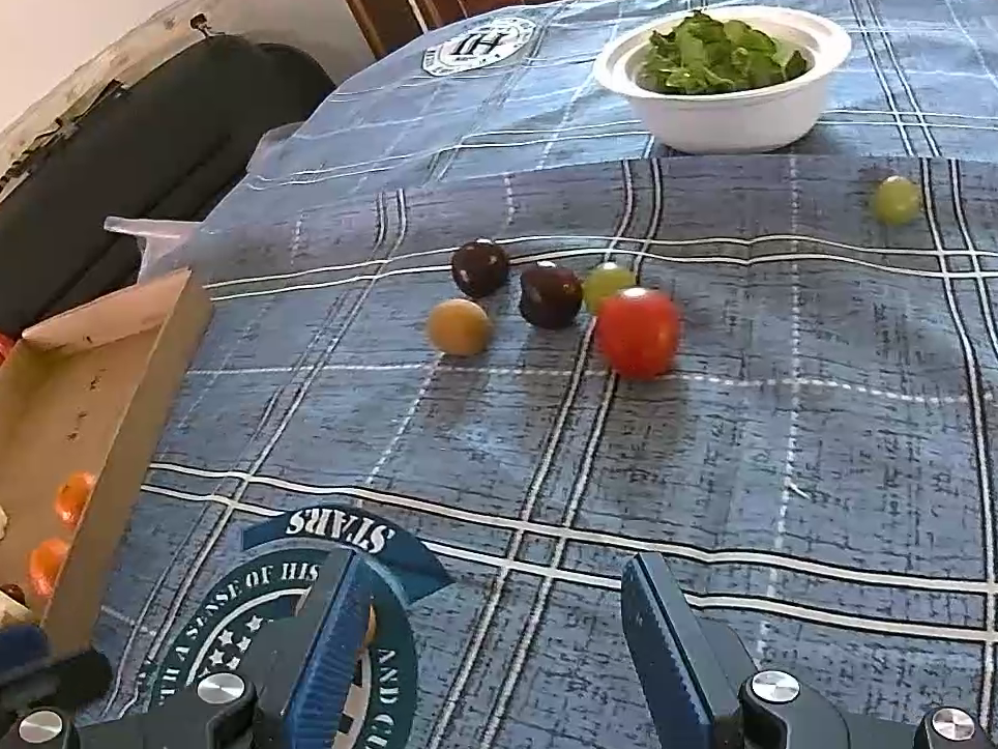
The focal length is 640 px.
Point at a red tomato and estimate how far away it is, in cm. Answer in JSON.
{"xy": [636, 330], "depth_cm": 22.7}
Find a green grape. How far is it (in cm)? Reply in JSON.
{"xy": [900, 195], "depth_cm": 23.4}
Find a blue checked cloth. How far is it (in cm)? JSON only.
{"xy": [980, 457], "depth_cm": 16.2}
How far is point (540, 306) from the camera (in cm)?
26.7
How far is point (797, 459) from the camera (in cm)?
19.1
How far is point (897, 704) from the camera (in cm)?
13.0
